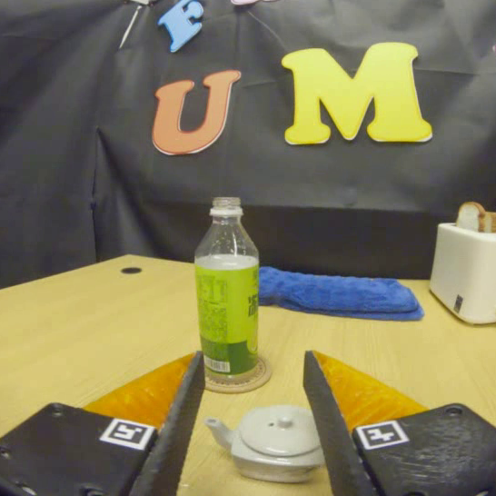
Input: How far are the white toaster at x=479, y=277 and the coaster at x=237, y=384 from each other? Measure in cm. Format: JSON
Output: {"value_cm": 38.5}
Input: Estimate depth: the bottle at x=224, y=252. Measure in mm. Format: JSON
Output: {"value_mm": 259}
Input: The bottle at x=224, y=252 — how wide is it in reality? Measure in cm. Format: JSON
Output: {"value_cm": 5.7}
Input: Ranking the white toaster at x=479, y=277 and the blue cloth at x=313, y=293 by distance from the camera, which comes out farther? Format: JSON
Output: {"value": "blue cloth"}
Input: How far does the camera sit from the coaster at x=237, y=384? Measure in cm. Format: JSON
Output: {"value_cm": 27.1}
